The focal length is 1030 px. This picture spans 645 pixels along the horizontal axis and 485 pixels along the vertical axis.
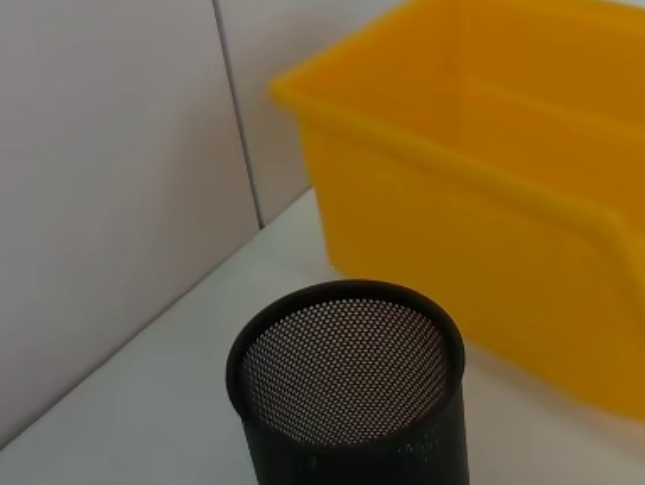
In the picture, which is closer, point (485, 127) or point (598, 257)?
point (598, 257)

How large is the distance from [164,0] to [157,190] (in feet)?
0.304

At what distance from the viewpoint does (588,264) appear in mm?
394

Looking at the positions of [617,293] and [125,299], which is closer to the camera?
[617,293]

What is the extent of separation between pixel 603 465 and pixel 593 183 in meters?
0.163

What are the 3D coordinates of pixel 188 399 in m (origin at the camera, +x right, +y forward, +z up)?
(-0.065, 0.491, -0.076)

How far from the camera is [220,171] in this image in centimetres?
54.5

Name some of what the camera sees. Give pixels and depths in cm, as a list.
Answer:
- pen holder (355,452): 32.6 cm

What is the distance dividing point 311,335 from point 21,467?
0.172 m

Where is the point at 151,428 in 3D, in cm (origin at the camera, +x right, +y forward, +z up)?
(-8.1, 48.0, -8.8)

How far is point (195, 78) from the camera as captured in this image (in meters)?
0.509

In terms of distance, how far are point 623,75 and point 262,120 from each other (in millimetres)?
184

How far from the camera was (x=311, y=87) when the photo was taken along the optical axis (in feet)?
1.597

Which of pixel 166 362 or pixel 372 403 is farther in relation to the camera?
pixel 166 362

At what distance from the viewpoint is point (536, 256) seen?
41.5cm

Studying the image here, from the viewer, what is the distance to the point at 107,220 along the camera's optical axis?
49.0 cm

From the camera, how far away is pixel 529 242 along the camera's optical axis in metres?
0.413

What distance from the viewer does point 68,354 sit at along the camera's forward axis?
0.497m
